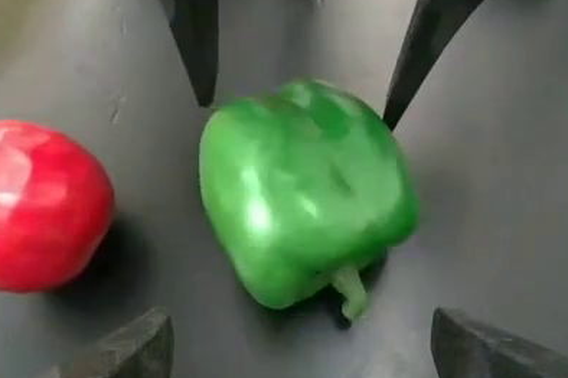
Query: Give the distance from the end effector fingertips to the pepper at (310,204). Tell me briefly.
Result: About 0.050 metres from the pepper at (310,204).
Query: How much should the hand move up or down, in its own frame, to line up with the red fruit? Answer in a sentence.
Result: I'd say 0.007 metres up.
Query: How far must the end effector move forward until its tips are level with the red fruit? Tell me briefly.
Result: Approx. 0.060 metres.
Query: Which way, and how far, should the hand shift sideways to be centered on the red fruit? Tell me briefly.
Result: Just about 0.096 metres to the left.
